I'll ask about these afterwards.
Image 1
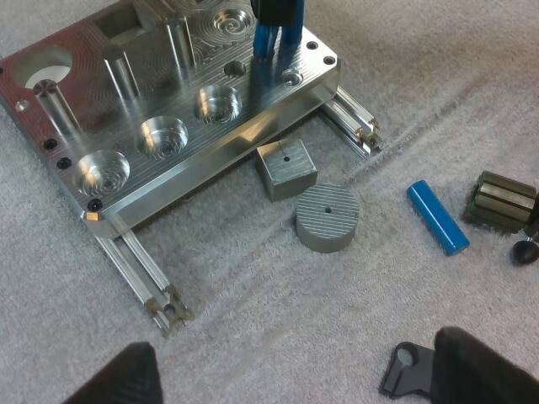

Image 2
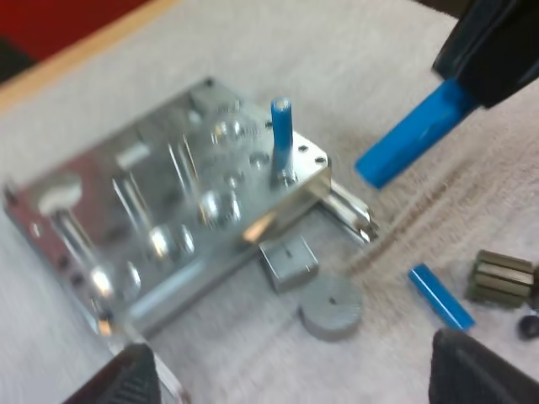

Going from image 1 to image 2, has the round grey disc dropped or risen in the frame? dropped
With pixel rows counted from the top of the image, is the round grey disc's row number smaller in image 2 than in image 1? no
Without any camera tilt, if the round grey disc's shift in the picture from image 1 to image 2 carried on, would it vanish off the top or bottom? bottom
